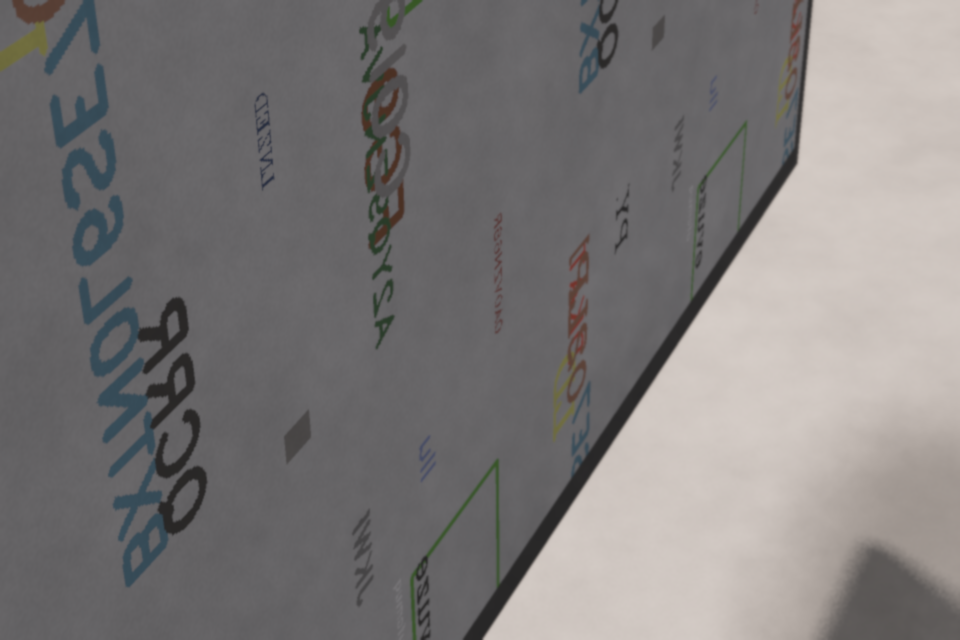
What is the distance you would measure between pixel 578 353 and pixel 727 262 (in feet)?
0.441

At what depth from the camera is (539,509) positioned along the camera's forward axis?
470 millimetres

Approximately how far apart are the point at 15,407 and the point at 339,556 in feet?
0.399

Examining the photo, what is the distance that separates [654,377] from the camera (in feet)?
1.781

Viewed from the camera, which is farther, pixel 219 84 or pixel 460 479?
pixel 460 479

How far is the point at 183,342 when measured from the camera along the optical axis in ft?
0.944

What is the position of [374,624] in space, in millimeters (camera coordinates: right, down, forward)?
(-22, 63, 386)

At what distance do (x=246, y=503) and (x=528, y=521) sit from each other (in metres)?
0.155

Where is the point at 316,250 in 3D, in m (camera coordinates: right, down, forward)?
(-0.028, -0.012, 0.322)

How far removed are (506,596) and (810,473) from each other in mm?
280

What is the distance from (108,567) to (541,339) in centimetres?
17.7

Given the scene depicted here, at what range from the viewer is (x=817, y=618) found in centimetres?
65.0

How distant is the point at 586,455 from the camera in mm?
499

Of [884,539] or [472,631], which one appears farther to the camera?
[884,539]

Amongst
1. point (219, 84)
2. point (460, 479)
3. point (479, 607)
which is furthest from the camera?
point (479, 607)

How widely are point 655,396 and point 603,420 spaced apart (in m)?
0.258

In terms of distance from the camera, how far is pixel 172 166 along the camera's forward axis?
0.896 ft

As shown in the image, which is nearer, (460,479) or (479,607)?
(460,479)

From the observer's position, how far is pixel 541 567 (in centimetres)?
67.3

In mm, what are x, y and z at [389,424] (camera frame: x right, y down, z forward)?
(-18, 21, 369)

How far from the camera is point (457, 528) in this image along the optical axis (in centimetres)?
41.9

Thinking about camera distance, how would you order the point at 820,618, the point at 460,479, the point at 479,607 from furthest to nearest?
the point at 820,618, the point at 479,607, the point at 460,479

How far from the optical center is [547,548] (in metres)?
0.682
